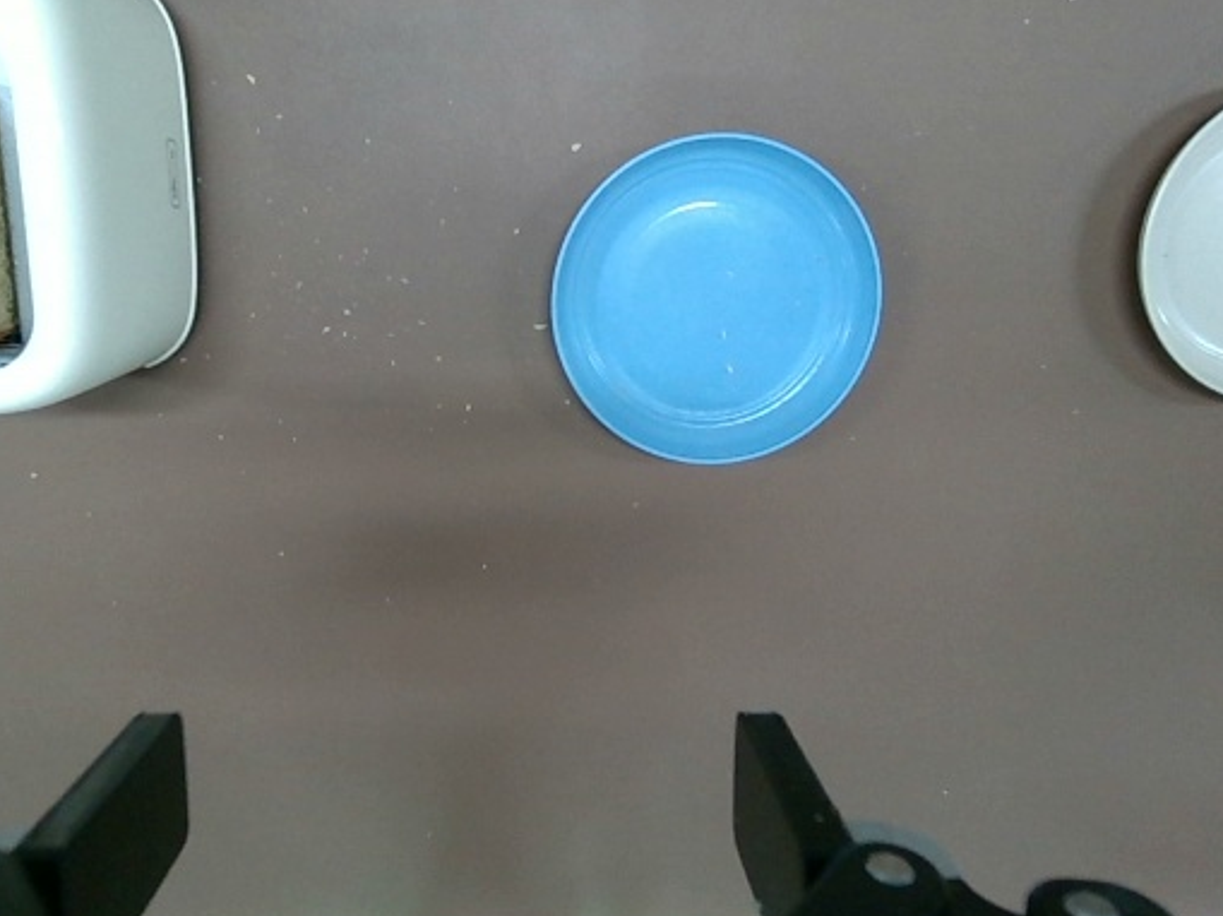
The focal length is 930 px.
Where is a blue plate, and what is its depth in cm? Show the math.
Pixel: (719, 275)
Edges: (553, 299), (880, 299)
Size in pixels = 880 - 553 = 327 px
Actual size: about 19.7 cm
Distance = focal length * actual size / size in pixels = 930 * 19.7 / 327 = 56.0 cm
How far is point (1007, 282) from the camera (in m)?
0.579
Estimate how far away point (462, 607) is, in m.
0.618
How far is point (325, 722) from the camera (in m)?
0.633
